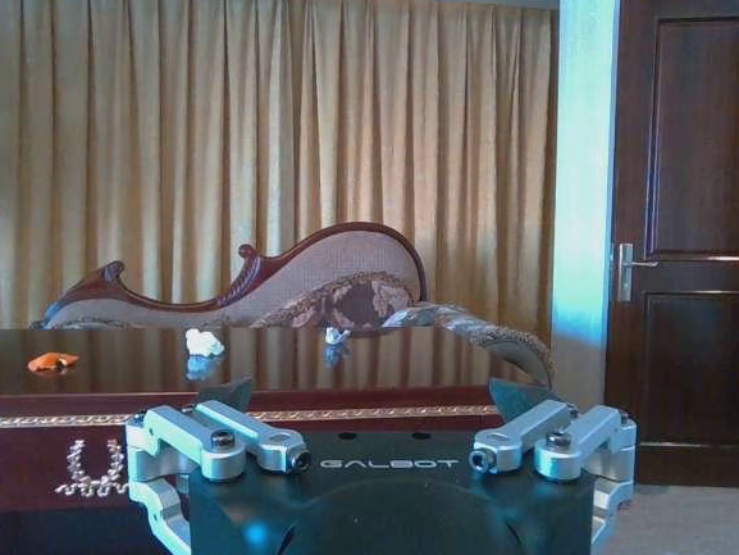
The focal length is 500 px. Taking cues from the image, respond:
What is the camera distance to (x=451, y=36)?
112.54 inches

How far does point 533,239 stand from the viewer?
301.1 centimetres

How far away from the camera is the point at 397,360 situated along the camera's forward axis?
814 mm

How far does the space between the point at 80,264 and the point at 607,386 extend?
262.2 cm

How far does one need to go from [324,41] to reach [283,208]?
3.104ft

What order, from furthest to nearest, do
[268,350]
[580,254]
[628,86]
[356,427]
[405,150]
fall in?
[405,150]
[580,254]
[628,86]
[268,350]
[356,427]

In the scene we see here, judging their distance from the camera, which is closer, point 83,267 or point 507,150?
point 83,267

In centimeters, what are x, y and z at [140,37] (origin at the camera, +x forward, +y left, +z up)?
(254.8, 120.2, 125.8)

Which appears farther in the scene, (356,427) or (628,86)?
(628,86)

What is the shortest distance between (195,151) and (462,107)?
1.53m

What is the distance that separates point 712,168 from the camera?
2034 mm

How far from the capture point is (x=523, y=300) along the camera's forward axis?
303.1 centimetres

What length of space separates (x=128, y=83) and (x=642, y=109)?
2.44 metres

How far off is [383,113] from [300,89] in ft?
1.59

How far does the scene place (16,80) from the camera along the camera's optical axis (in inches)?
96.53

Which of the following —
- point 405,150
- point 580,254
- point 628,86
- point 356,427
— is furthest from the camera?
point 405,150

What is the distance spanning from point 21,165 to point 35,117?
26.2 centimetres

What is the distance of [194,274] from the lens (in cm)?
269.1

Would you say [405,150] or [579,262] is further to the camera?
[405,150]

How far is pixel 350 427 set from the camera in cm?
66.6

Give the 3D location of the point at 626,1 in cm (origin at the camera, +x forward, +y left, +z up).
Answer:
(201.2, -102.4, 109.8)

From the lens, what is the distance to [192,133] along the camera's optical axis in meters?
2.63

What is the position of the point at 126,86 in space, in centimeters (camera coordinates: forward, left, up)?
(255.3, 127.7, 100.4)
